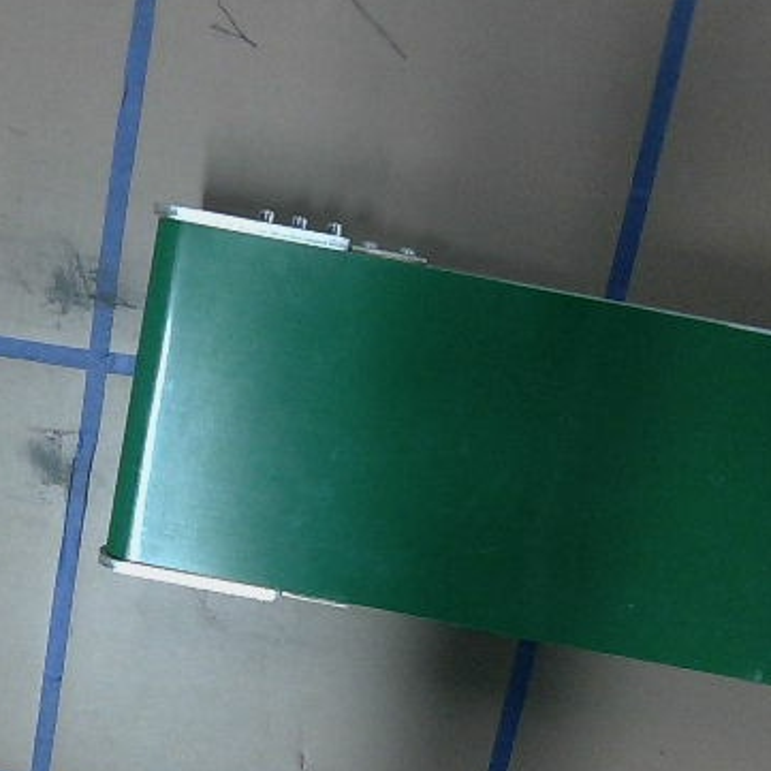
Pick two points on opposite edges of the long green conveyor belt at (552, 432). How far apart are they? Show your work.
True span ≈ 14.6 cm
Opposite edges: (516, 634), (577, 296)
Apparent span = sqrt((577 - 516)^2 + (634 - 296)^2) = 343 px
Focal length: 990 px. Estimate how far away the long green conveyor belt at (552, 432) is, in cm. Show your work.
Distance from the camera = focal length * true span / apparent span = 990 * 14.6 / 343 = 42.1 cm
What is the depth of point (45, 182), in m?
0.474
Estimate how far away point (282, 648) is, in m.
0.513
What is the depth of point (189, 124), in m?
0.465
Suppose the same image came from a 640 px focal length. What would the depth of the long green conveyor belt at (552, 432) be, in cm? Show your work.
Distance from the camera = focal length * true span / apparent span = 640 * 14.6 / 343 = 27.2 cm
